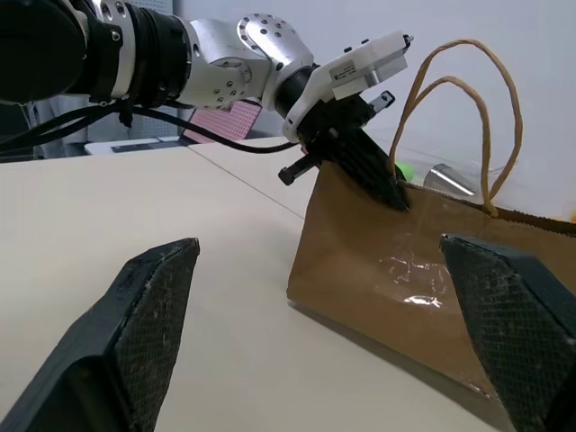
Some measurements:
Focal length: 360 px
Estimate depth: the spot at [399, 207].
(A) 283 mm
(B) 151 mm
(A) 283 mm
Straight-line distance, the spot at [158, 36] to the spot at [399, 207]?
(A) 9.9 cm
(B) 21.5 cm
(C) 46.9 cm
(B) 21.5 cm
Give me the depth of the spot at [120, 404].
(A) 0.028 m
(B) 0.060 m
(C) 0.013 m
(B) 0.060 m
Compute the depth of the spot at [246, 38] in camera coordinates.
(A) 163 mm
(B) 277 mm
(B) 277 mm
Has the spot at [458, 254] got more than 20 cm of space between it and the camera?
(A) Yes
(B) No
(B) No
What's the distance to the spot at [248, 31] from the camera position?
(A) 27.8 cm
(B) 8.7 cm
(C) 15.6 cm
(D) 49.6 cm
(A) 27.8 cm
